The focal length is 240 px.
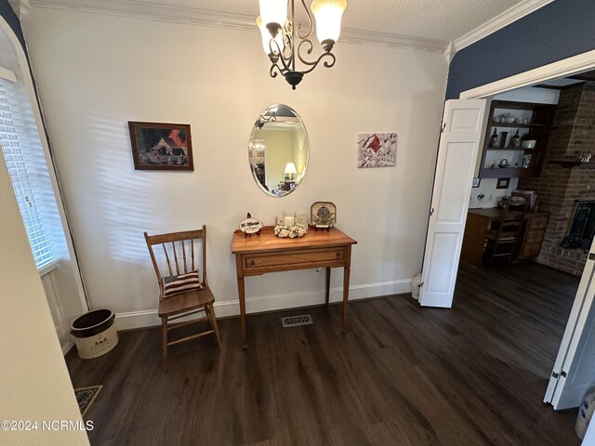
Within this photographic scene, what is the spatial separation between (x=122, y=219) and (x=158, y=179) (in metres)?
0.48

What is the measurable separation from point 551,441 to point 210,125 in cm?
317

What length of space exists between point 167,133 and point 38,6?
115 cm

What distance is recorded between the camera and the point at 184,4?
180 cm

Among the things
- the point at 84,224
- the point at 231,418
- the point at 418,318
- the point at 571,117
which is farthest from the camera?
the point at 571,117

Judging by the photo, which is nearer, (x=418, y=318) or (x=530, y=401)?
(x=530, y=401)

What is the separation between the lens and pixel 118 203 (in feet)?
6.76

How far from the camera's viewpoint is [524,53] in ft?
6.08

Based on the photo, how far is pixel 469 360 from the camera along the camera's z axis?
1.97 m

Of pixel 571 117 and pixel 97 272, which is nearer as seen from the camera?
pixel 97 272

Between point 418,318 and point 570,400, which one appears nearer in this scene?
point 570,400

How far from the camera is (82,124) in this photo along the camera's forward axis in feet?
6.23

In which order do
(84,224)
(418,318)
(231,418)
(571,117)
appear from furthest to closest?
(571,117) > (418,318) > (84,224) > (231,418)

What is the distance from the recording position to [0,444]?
523 mm

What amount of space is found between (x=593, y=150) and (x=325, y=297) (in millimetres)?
4511

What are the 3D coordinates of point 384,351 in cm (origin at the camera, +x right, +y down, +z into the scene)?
(75, 111, 206)

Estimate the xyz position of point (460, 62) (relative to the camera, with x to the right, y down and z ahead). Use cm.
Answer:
(162, -159, 237)

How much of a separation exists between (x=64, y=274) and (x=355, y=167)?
279 cm

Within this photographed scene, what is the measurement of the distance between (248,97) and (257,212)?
3.40 feet

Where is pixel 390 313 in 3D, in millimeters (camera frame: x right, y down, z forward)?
(1007, 977, 2572)

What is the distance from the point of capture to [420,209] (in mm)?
2758

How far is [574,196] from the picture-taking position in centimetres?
356

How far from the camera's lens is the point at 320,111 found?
2270 millimetres
